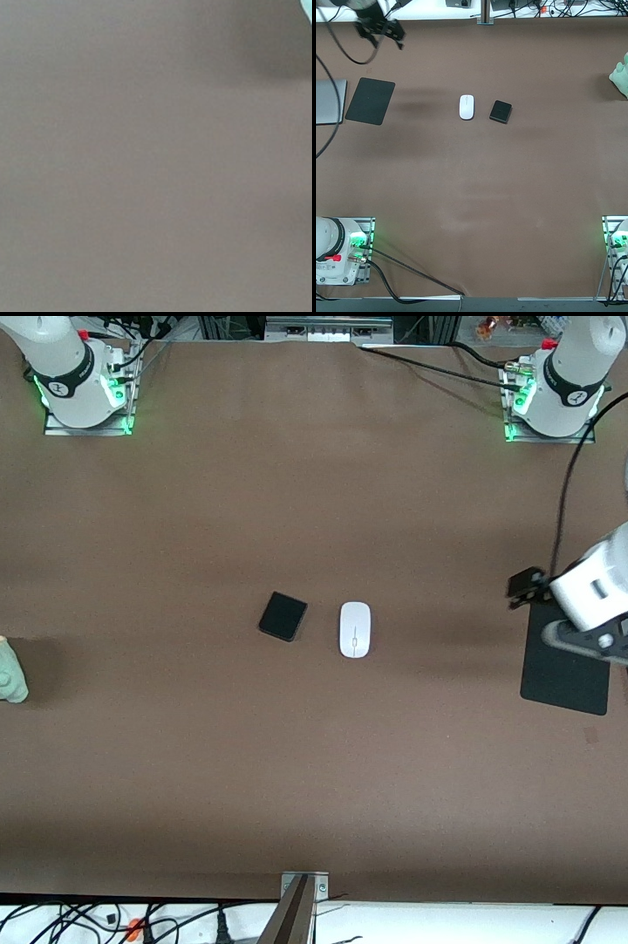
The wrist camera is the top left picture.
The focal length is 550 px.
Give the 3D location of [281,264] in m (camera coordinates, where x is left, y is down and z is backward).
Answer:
(-0.135, 0.116, -0.585)

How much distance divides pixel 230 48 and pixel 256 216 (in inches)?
7.00

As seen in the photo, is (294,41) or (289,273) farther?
(289,273)

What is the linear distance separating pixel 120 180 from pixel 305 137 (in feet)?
0.642

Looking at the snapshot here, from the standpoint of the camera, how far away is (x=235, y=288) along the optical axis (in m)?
0.599

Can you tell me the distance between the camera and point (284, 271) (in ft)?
1.927

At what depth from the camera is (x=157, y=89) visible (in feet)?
1.798

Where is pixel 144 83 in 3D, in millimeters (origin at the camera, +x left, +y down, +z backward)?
(11, -73, -548)

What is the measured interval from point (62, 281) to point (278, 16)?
1.203ft

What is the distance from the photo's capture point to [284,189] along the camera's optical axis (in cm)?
56.2

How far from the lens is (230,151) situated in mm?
557

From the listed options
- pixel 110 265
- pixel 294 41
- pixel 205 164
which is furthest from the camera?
pixel 110 265

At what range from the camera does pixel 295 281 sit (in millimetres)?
589

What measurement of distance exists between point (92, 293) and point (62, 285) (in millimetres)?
34

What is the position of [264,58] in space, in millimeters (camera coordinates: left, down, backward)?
(-107, -96, -527)

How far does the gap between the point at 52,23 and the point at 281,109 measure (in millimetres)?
243

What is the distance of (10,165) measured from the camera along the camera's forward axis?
590 mm

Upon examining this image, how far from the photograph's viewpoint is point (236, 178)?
56.5 centimetres

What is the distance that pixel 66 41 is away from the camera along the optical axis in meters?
0.545

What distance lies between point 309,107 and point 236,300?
8.87 inches

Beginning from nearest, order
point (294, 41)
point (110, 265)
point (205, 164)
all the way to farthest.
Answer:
point (294, 41) → point (205, 164) → point (110, 265)

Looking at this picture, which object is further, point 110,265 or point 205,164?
point 110,265
